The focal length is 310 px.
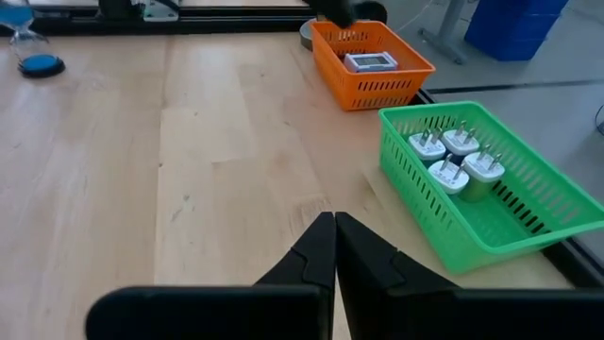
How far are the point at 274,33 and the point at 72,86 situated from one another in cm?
31.2

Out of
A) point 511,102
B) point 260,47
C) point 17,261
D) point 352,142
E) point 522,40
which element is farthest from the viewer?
point 522,40

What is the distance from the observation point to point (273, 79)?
0.413m

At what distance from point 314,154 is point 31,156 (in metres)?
0.264

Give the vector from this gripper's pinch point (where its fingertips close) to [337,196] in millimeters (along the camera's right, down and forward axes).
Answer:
(20, 4, 165)

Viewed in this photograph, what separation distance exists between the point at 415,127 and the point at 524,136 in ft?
6.553

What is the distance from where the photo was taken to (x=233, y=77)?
40.8 centimetres

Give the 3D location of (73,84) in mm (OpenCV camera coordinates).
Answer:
(-279, -106, 366)

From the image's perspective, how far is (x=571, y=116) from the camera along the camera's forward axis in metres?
2.056

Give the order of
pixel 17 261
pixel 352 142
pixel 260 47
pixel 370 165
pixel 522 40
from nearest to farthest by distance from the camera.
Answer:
pixel 17 261 → pixel 370 165 → pixel 352 142 → pixel 260 47 → pixel 522 40

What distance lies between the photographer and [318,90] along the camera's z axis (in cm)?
40.2

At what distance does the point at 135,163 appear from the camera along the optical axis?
28.2cm

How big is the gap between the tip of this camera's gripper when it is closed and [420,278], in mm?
50

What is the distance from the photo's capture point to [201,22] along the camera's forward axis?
0.491 m

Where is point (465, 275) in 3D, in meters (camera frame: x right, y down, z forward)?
(0.123, 0.078, 0.229)

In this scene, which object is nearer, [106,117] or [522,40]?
[106,117]

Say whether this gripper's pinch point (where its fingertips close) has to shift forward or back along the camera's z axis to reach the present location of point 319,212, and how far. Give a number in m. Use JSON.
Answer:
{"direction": "forward", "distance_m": 0.151}

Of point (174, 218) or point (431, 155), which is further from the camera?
point (431, 155)

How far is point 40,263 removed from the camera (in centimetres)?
20.9

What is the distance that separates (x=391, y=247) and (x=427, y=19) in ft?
11.786

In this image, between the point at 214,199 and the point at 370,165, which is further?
the point at 370,165

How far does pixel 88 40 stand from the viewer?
0.452 m

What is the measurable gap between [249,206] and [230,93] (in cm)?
18.0

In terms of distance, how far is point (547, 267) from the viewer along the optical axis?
0.785 ft

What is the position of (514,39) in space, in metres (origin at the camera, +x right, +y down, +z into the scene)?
(1.750, -1.095, 2.497)

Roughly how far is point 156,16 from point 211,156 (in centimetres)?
32.8

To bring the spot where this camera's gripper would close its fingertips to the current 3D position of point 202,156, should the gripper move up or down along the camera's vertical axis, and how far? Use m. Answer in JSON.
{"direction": "up", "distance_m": 0.033}
